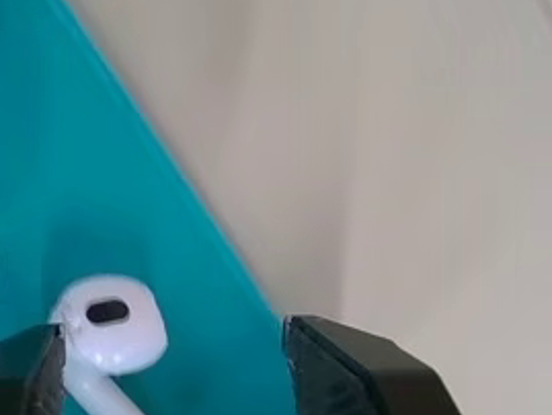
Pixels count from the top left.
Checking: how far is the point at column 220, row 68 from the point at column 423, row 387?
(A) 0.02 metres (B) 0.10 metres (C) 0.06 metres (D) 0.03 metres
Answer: B
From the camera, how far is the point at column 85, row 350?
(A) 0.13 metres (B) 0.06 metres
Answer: A
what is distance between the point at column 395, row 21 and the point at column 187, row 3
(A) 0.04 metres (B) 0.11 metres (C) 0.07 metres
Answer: A
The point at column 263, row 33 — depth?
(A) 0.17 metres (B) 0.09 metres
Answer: A
